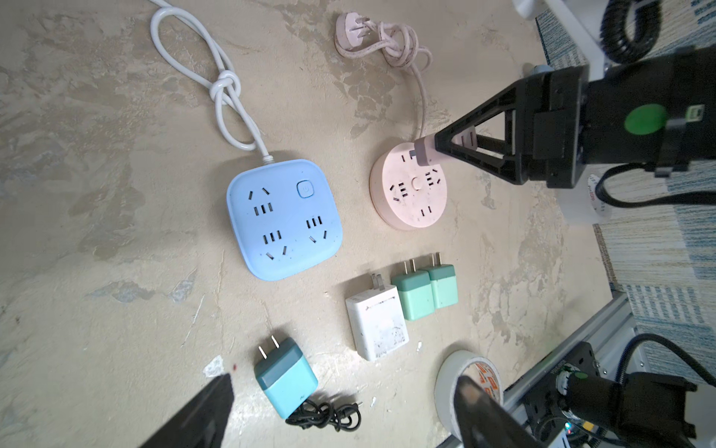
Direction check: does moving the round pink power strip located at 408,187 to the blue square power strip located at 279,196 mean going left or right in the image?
left
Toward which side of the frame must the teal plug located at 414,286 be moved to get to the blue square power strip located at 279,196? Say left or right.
left
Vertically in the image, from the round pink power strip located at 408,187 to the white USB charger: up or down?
down
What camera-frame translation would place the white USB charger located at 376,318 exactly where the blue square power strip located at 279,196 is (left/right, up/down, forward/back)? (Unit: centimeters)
9.3 cm left, 11.4 cm up, 2.1 cm back
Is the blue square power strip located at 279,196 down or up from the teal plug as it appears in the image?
up
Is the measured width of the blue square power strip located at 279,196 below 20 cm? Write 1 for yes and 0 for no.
1
